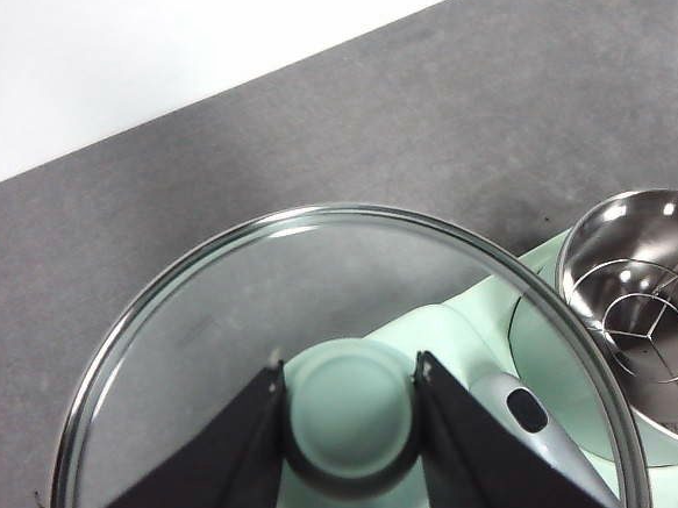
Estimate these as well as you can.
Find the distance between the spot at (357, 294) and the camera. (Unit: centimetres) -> 42.5 centimetres
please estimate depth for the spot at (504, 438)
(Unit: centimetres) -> 8.4 centimetres
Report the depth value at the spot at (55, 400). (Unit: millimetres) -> 410 millimetres
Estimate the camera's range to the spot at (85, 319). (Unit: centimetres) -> 43.8 centimetres
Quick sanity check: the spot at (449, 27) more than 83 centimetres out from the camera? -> No
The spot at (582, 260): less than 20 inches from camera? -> Yes
